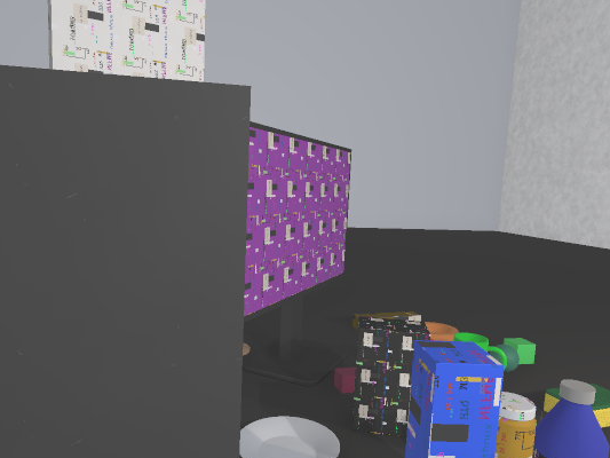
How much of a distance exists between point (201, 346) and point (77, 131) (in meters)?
0.151

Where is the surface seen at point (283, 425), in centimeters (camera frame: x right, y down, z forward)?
(-3.3, 29.5, 68.5)

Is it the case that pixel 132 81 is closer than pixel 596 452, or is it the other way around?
pixel 132 81

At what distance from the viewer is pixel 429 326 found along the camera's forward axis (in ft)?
3.769

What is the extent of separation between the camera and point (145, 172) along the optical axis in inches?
10.89

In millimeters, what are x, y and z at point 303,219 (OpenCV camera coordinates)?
(-4, -19, 939)

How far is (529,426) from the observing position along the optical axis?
60.0 cm

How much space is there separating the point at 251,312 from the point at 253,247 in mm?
109

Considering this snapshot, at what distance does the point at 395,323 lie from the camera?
72.5 cm

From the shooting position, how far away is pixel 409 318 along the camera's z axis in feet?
4.095

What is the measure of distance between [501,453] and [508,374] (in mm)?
400

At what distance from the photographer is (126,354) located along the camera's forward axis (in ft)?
0.931

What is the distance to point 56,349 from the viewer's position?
0.896 ft

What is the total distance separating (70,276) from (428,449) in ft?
1.279

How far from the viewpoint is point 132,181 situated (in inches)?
10.83
